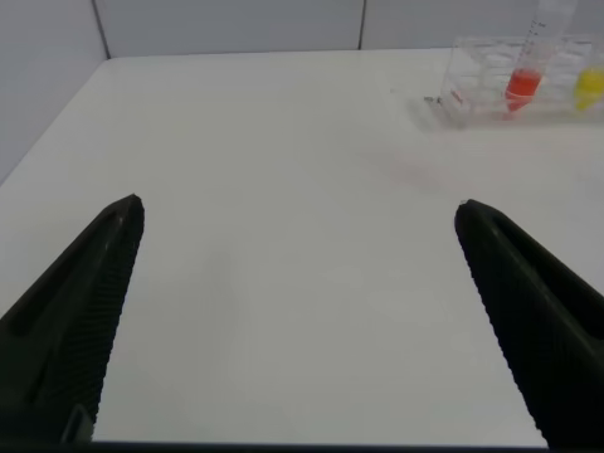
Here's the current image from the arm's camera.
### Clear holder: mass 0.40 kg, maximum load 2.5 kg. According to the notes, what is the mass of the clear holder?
The clear holder's mass is 0.40 kg.

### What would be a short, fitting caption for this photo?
Gripper over a mostly empty white table

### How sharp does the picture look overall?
The picture looks rather soft and slightly blurry, with little fine detail.

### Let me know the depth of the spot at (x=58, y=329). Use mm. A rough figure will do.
69

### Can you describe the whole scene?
Two dark gripper fingers reach in from the left and right over a plain white surface that is mostly bare. In the upper right corner is a clear rack-like holder with a red-tipped item and a yellow item. Pale grey panels run along the back.

